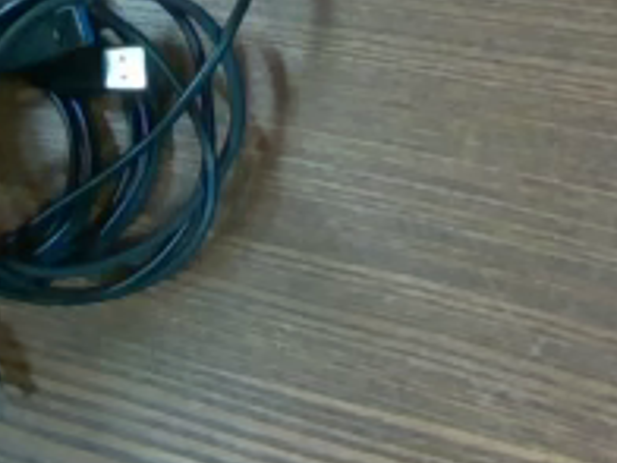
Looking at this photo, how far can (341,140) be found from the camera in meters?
0.285

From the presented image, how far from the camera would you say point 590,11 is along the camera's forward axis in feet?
0.901

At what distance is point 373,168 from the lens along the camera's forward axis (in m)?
0.282

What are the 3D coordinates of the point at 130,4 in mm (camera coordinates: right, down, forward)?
(-55, -70, 307)

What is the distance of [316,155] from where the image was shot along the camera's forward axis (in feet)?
0.939

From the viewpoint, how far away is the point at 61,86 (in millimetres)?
299

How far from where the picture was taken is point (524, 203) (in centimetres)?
27.1

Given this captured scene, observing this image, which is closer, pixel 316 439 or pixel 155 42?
pixel 316 439

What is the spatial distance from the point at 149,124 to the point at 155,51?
0.022 meters

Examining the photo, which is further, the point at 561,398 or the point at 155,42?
the point at 155,42

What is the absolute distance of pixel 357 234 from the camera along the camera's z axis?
0.918 feet

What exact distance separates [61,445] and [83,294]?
0.143ft

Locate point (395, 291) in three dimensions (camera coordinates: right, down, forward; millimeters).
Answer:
(21, 15, 275)

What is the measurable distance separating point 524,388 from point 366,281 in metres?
0.046

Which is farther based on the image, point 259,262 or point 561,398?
point 259,262

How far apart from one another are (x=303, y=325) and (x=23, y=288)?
0.080 m

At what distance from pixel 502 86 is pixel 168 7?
3.73 inches

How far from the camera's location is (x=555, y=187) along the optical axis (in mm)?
270

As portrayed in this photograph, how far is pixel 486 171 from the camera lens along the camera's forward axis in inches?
10.81

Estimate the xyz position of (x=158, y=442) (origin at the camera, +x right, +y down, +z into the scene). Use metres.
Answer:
(-0.042, 0.058, 0.284)

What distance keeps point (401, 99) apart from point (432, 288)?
52 millimetres
